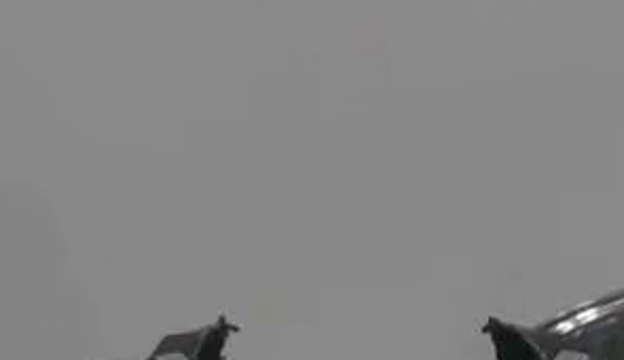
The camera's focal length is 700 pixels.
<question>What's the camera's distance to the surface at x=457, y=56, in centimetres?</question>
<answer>approx. 68.6cm</answer>
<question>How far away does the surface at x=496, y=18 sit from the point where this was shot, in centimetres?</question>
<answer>approx. 68.5cm</answer>
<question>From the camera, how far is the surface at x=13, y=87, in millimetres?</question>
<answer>approx. 671mm</answer>
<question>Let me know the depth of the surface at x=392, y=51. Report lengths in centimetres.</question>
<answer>approx. 68.4cm</answer>
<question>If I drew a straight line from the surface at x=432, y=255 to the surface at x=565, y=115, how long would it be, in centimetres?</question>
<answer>approx. 19.3cm</answer>
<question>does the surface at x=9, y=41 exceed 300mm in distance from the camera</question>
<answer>yes</answer>
